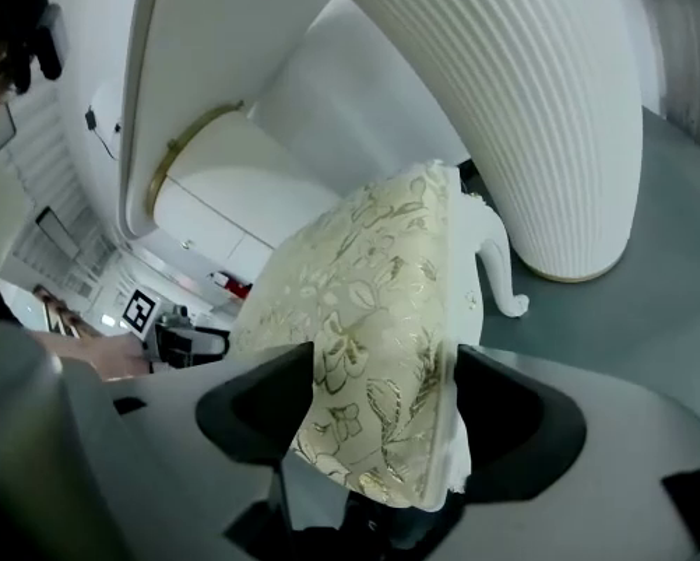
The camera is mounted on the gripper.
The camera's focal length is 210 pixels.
(1) How distant is the spot at pixel (436, 349) from the spot at pixel (330, 381)? Give it in m. Number only.
Solution: 0.054
(2) Guess how far the spot at pixel (228, 382) is from the lens. Give it in m. Number only.
Solution: 0.053
(3) Tell me the distance from the viewpoint to the cushion at (382, 298). Give it in m. Number only.
Solution: 0.097
